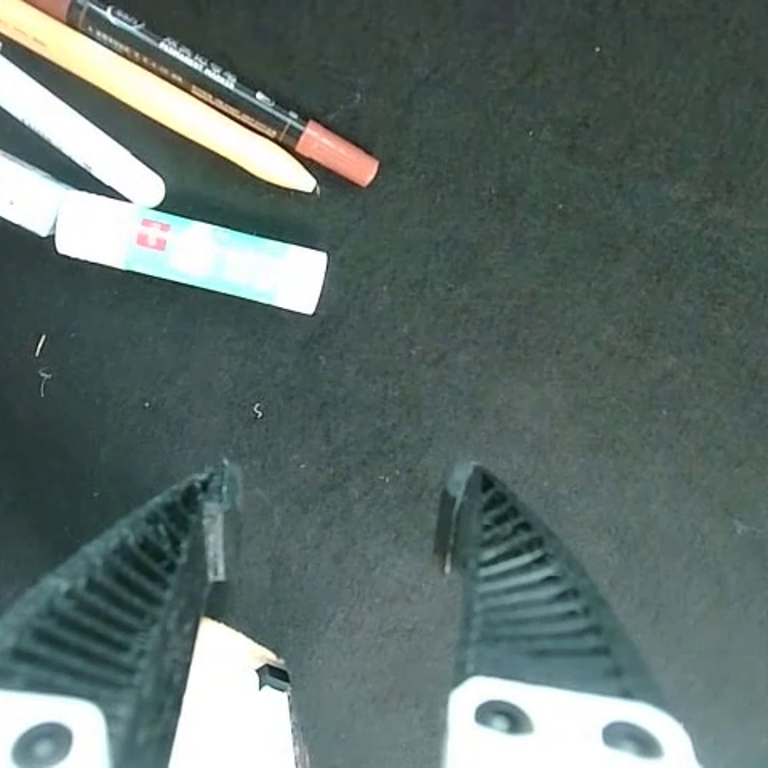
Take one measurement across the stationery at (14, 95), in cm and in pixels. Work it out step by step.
True span: about 1.3 cm
Edges: (3, 110), (29, 75)
Span in the image = sqrt((29 - 3)^2 + (110 - 75)^2) = 44 px
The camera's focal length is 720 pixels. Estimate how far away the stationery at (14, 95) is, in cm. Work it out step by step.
Distance = focal length * true span / span in the image = 720 * 1.3 / 44 = 21.3 cm
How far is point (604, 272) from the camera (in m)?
0.249
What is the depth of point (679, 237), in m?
0.247
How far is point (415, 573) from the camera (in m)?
0.273
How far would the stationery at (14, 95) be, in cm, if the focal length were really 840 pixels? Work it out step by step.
Distance = focal length * true span / span in the image = 840 * 1.3 / 44 = 24.8 cm
